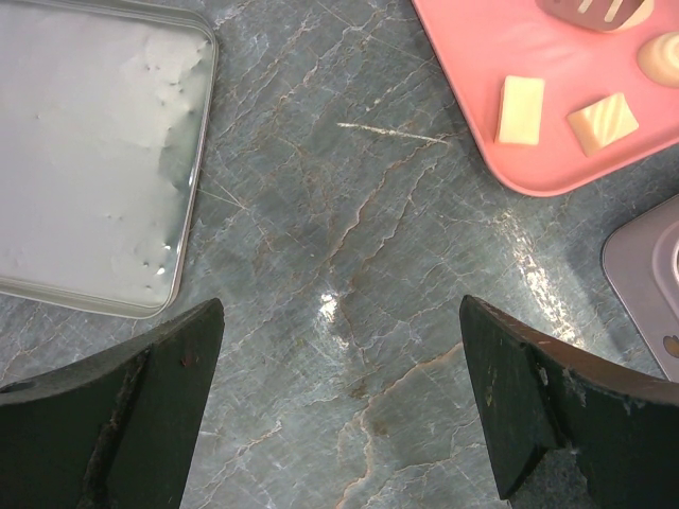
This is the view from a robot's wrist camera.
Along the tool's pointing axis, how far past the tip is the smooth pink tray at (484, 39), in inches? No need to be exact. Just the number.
7
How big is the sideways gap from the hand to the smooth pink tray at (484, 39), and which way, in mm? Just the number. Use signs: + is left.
-82
